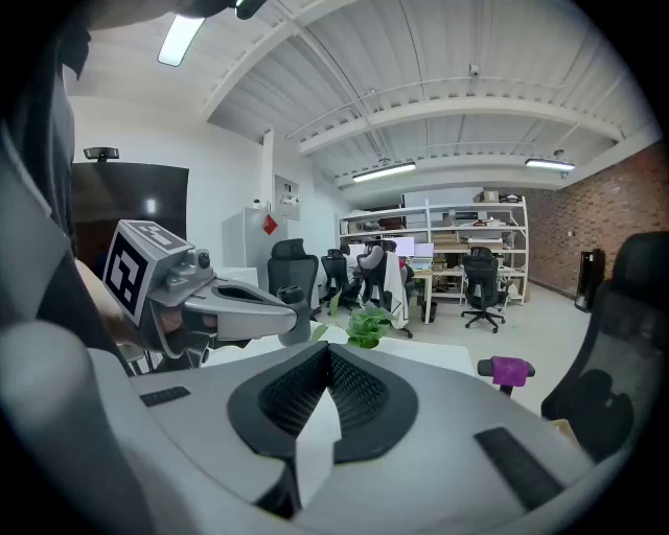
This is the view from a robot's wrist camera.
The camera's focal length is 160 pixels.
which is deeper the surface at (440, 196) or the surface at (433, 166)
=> It would be the surface at (440, 196).
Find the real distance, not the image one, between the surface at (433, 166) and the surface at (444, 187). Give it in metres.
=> Just about 0.84 metres.
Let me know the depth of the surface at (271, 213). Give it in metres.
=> Depth: 1.47 metres.
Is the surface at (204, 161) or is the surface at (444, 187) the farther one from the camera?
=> The surface at (444, 187), by depth.
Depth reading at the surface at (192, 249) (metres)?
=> It's roughly 0.14 metres from the lens.
